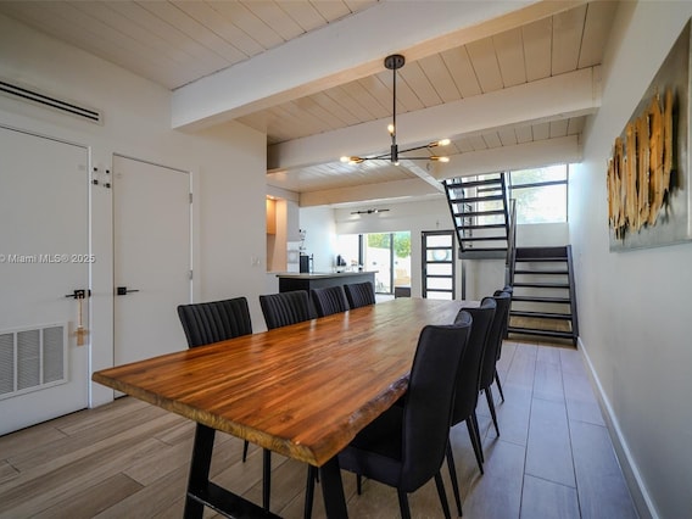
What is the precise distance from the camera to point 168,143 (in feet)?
10.5

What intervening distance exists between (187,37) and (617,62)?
2921 mm

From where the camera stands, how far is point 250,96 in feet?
8.80

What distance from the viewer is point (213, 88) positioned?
2915 mm

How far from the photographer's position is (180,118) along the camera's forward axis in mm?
3142

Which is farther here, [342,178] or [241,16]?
[342,178]

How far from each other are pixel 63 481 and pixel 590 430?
10.8 feet

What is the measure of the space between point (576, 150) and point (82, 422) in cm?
594

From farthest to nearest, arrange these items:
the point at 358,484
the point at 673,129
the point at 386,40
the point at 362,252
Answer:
the point at 362,252 > the point at 386,40 > the point at 358,484 > the point at 673,129

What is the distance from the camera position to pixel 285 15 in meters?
2.20

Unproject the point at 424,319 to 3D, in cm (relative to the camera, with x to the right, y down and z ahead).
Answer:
(60, 46, 265)

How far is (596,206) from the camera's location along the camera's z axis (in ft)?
10.5

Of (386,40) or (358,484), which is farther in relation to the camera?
(386,40)

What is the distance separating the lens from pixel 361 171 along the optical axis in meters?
5.97

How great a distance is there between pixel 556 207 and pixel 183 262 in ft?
20.6

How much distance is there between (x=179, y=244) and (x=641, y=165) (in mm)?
3421

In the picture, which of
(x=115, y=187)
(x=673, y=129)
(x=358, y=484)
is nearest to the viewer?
(x=673, y=129)

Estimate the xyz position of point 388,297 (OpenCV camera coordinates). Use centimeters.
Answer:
(120, 111, 999)

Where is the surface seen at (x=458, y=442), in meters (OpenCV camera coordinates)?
(0.74, 1.22, 2.30)

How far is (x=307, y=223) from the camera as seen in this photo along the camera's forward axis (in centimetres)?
897

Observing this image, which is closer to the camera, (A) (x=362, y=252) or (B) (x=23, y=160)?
(B) (x=23, y=160)

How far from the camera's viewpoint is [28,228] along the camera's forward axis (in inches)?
91.4

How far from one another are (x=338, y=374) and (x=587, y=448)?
76.6 inches
